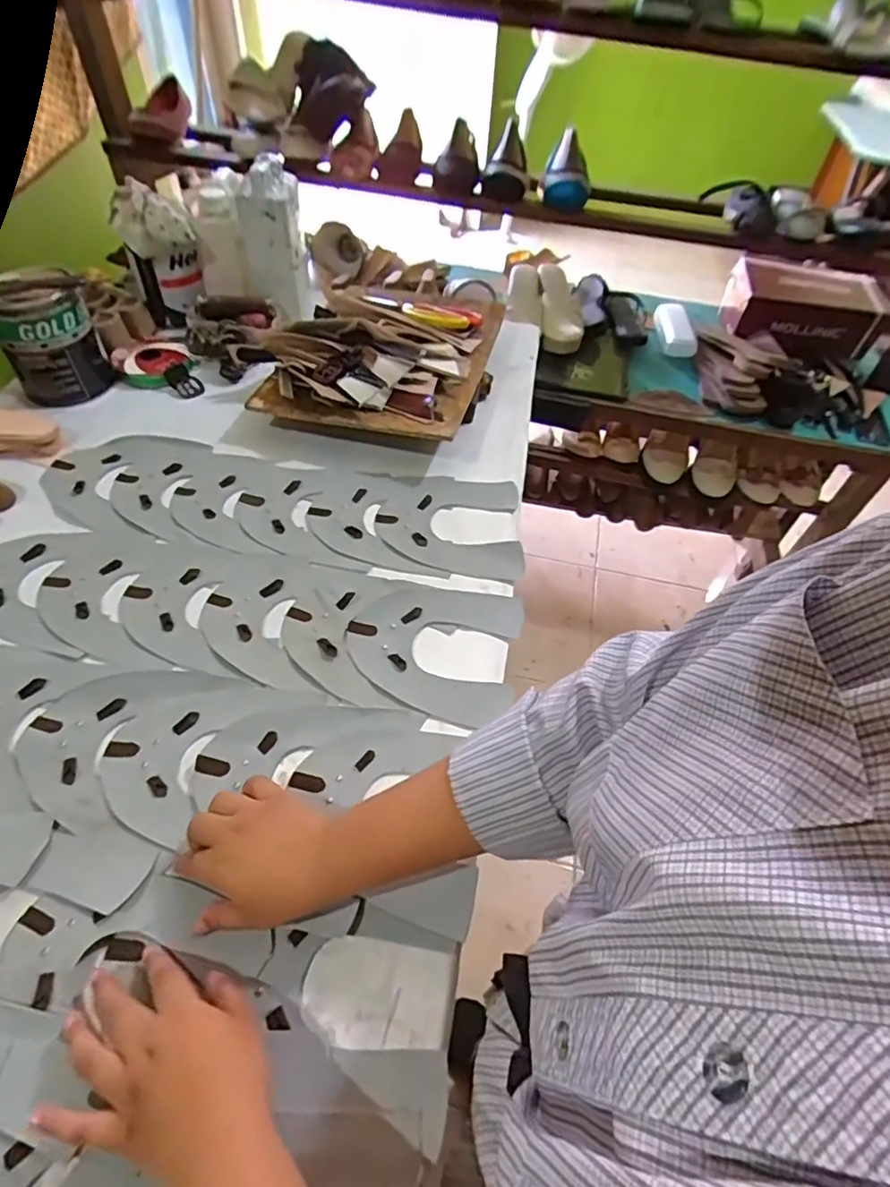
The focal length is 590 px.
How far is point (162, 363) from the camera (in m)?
0.79
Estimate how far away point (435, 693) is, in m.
0.56
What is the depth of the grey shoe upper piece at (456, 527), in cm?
66.8
